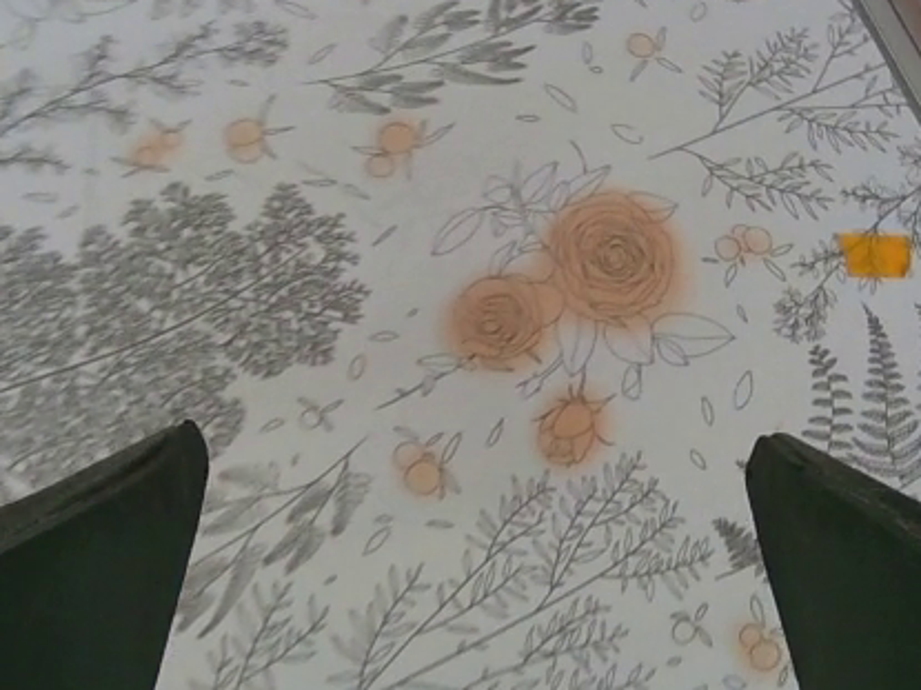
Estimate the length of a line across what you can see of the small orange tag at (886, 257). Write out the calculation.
True size: about 2.3 cm
Opposite edges: (842, 257), (911, 257)
Apparent size = 911 - 842 = 69 px
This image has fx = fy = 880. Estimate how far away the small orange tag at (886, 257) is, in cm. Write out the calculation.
Depth = focal length * true size / apparent size = 880 * 2.3 / 69 = 29.3 cm
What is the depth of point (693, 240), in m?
0.276
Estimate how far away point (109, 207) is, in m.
0.261
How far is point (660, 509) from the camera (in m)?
0.253
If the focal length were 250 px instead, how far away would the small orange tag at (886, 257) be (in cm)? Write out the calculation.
Depth = focal length * true size / apparent size = 250 * 2.3 / 69 = 8.3 cm
